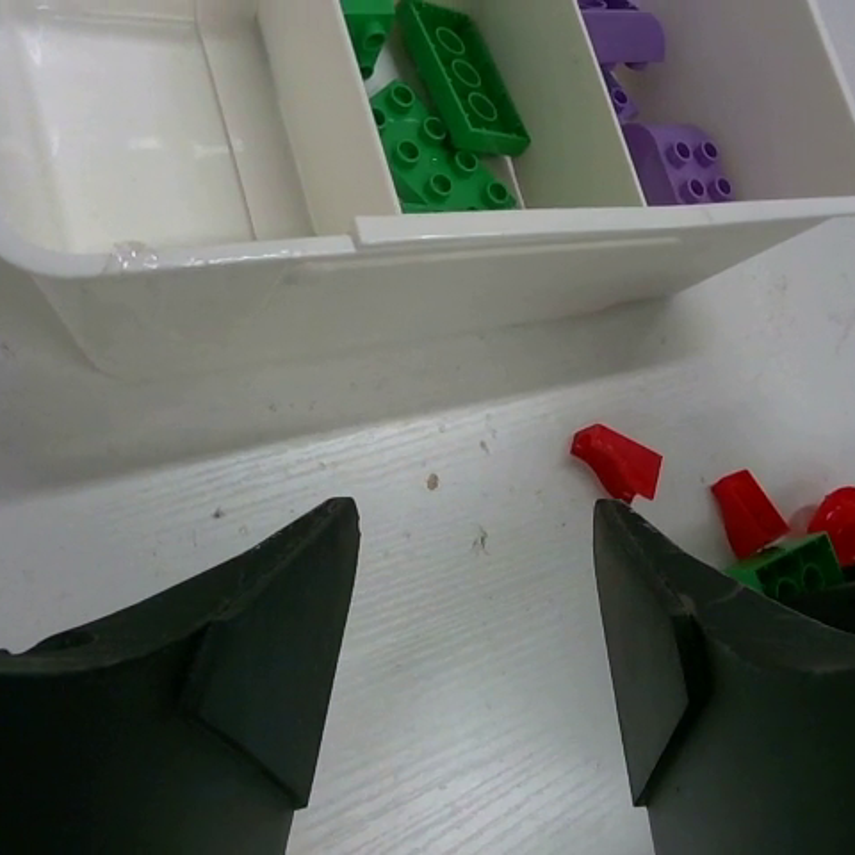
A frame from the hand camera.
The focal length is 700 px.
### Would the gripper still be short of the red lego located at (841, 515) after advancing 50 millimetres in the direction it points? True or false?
true

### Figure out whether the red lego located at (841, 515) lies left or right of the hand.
right

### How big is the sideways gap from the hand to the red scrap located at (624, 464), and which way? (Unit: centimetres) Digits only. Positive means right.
+4.9

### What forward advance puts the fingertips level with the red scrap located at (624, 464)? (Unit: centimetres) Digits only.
7.7

